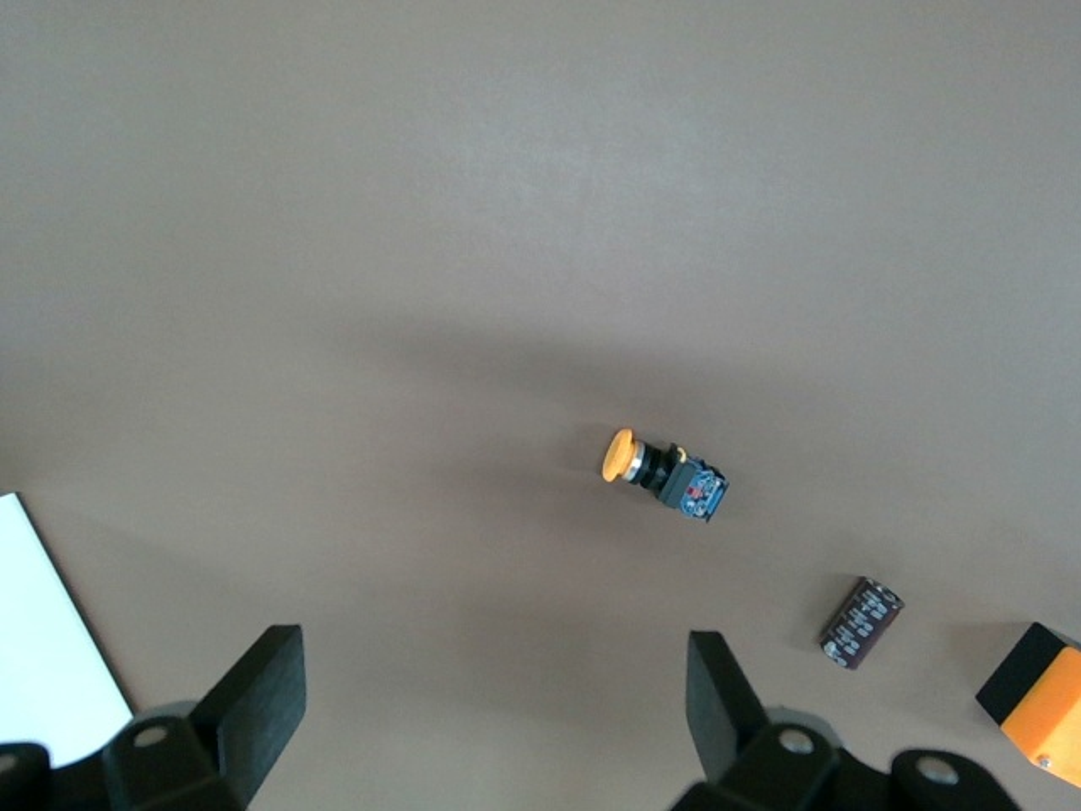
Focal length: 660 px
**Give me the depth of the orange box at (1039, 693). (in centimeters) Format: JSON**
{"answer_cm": 45.0}

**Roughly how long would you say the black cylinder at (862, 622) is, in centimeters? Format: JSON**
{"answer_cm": 6.6}

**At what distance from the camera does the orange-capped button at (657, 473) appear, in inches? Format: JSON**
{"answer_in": 17.5}

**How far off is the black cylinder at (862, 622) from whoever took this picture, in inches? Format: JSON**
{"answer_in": 18.2}

